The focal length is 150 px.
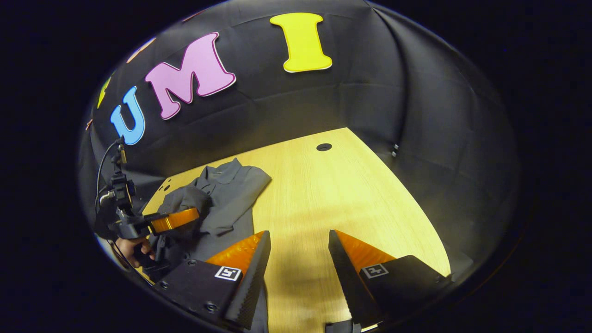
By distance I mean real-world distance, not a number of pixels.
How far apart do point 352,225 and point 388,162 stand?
1.970 ft

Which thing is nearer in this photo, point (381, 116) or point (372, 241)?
point (372, 241)

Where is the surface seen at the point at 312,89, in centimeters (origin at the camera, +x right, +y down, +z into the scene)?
(6.2, -34.8, 48.3)

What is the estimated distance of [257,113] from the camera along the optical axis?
52.3 cm

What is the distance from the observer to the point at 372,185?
0.320m

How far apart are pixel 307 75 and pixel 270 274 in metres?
0.649

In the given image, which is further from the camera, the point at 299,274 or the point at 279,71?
the point at 279,71

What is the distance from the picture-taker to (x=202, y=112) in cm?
45.5

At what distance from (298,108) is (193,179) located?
604mm

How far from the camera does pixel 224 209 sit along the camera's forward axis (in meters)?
0.335

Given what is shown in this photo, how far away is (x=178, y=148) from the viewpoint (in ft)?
1.792

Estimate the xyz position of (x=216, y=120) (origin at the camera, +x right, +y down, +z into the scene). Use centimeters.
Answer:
(-32.0, -22.9, 50.0)

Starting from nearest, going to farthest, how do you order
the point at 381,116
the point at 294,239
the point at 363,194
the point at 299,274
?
the point at 299,274 < the point at 294,239 < the point at 363,194 < the point at 381,116

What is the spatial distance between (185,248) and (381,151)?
35.76 inches

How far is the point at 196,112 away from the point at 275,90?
0.329 meters

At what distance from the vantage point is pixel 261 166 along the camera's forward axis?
1.753 feet

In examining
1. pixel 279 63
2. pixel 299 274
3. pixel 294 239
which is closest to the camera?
pixel 299 274

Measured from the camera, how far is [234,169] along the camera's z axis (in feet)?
1.771

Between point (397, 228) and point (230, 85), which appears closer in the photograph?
point (397, 228)

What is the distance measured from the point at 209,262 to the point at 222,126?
0.593m

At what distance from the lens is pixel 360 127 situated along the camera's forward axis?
623 mm

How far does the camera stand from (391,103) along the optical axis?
48.6 centimetres

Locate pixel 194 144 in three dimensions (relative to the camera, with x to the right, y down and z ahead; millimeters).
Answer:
(-480, -135, 568)
